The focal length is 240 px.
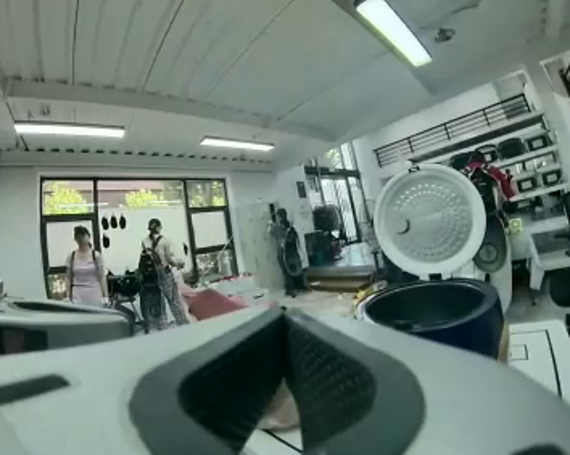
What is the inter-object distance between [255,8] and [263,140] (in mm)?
2612

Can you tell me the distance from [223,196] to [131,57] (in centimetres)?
349.9

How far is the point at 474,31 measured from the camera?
1.743 metres

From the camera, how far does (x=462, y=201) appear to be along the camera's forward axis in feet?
1.580

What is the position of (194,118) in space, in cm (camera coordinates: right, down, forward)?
(-114.3, -134.0, 271.9)

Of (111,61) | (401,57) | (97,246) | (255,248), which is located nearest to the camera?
(111,61)

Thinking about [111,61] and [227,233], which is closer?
[111,61]

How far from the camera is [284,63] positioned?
85.69 inches

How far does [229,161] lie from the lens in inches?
195.28

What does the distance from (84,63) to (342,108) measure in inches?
130.86

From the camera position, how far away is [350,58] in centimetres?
221.3

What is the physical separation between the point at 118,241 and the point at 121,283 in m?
1.249

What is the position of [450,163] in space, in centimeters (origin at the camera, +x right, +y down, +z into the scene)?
(214.0, -77.9, 270.3)

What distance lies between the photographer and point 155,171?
4097mm

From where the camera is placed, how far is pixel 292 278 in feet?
15.062

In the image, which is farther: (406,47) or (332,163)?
(332,163)

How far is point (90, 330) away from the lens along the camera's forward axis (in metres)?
0.136

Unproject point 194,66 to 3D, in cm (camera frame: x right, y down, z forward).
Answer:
(-90.6, -155.6, 198.2)

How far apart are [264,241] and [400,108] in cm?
346.9

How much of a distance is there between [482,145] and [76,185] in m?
6.100

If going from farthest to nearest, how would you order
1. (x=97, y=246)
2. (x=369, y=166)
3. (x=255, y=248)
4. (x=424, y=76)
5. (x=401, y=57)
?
(x=369, y=166)
(x=255, y=248)
(x=97, y=246)
(x=424, y=76)
(x=401, y=57)

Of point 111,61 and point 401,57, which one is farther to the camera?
point 401,57

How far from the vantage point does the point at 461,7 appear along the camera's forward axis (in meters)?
1.415
